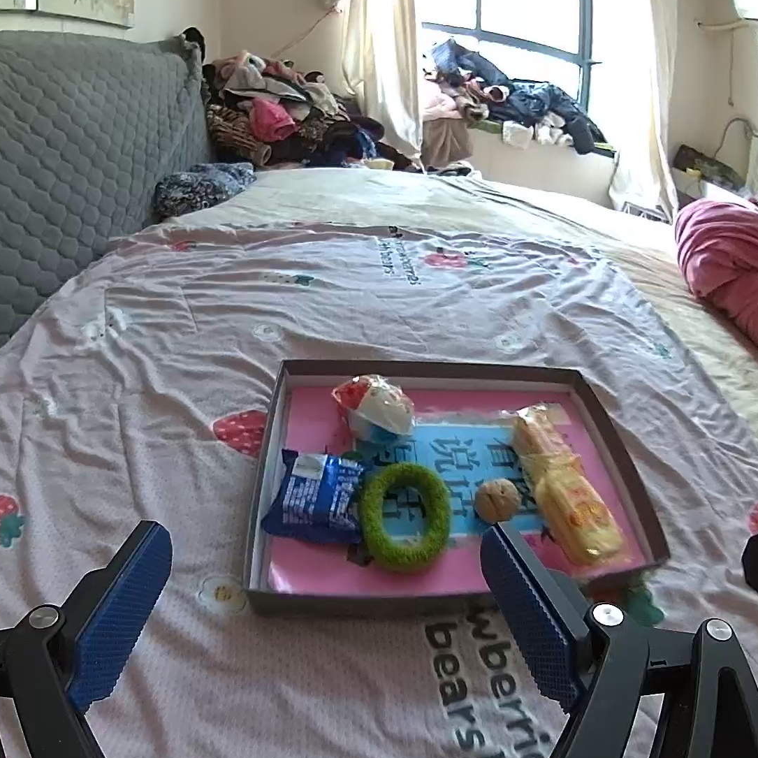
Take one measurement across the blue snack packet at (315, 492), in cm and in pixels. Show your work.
True span ≈ 6.4 cm
Endpoints: (309, 541), (321, 454)
Span in pixels = √((321 - 309)² + (541 - 454)²) = 88 px
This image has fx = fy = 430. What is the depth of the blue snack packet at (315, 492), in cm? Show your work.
Depth = focal length × true span / span in pixels = 430 × 6.4 / 88 = 31.3 cm
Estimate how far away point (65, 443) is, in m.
0.357
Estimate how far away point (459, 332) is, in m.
0.486
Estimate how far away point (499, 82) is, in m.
2.099
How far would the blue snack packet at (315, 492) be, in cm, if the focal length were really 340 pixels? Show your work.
Depth = focal length × true span / span in pixels = 340 × 6.4 / 88 = 24.7 cm
